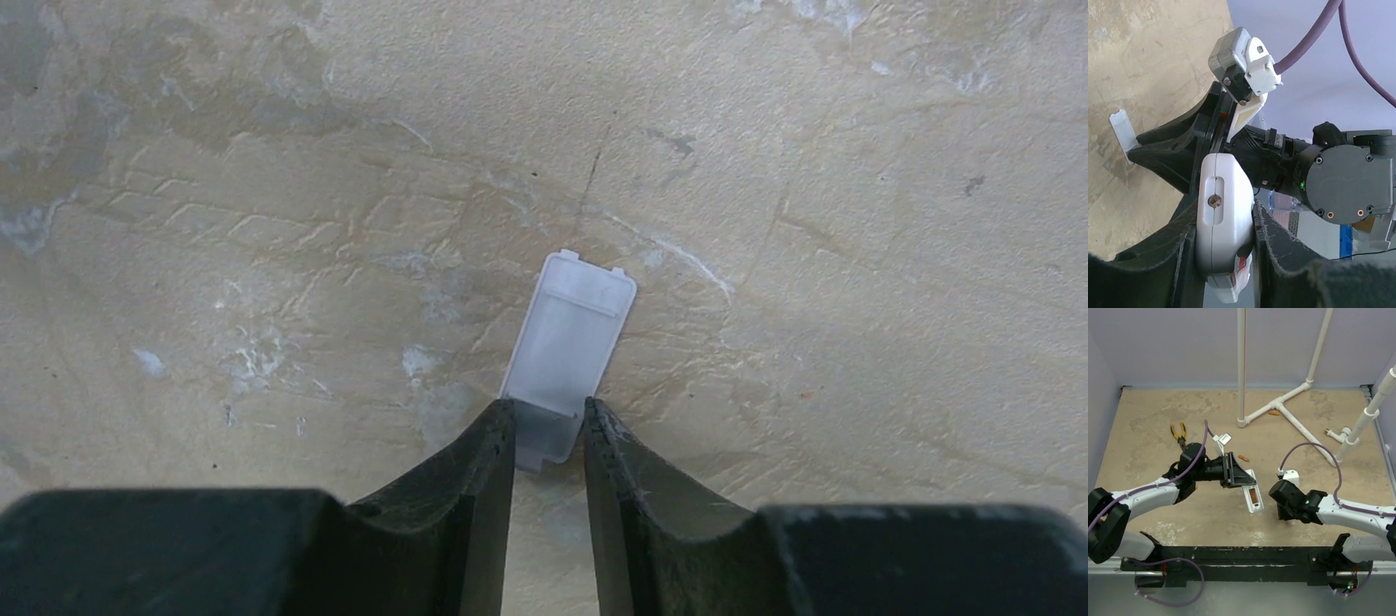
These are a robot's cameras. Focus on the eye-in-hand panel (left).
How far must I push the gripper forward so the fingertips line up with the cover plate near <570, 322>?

0.6in forward.

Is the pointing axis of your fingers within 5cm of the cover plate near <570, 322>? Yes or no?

yes

